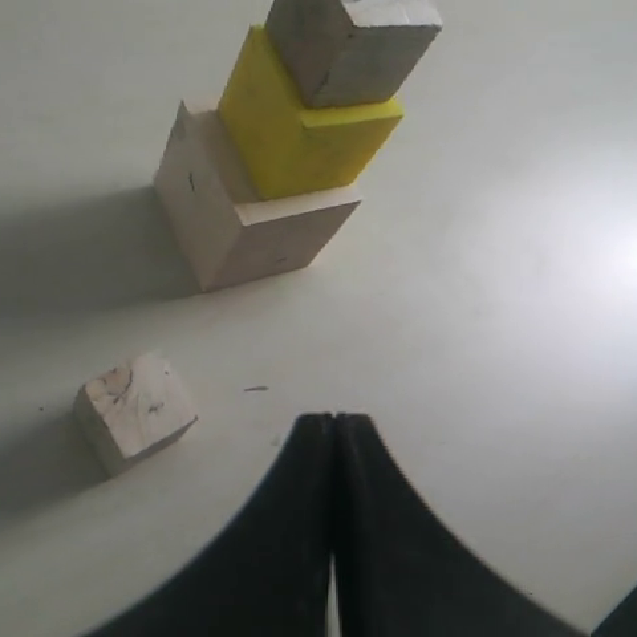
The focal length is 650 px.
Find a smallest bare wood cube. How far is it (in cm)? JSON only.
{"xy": [133, 410], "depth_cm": 29.8}
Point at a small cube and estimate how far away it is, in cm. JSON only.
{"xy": [349, 52], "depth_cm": 26.5}
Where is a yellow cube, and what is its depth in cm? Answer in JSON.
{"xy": [299, 149], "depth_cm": 30.2}
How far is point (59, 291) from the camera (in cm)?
35.0
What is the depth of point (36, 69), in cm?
41.0
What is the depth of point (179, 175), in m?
0.366
